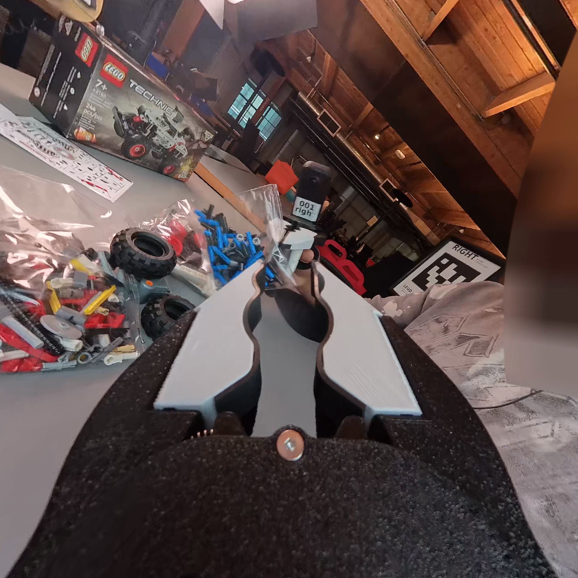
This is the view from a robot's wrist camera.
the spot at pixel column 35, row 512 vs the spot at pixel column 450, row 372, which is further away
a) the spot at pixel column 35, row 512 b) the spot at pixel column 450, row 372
b)
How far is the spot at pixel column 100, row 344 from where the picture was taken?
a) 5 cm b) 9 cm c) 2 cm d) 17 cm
d)
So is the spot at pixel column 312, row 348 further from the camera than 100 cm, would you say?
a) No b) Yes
a)
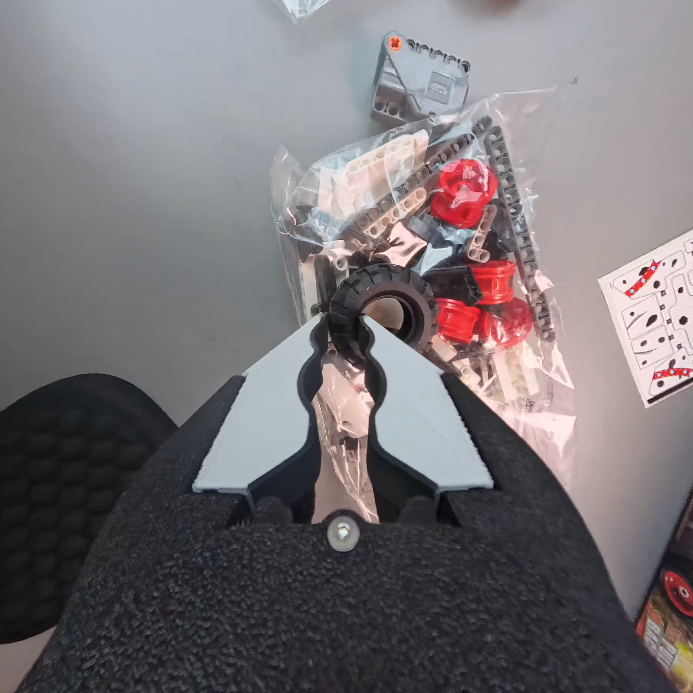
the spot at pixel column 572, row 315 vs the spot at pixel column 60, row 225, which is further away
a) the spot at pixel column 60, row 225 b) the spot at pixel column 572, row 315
b)
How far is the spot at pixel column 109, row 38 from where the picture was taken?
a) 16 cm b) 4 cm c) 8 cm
a)
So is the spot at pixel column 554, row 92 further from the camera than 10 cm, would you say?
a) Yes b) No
a)
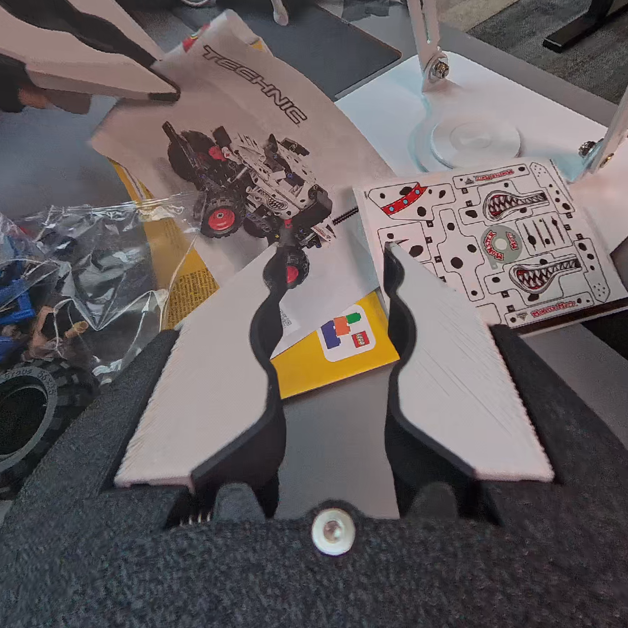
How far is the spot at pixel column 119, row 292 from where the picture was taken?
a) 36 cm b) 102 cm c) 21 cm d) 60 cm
c)
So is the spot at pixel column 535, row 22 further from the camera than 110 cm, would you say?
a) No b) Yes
b)
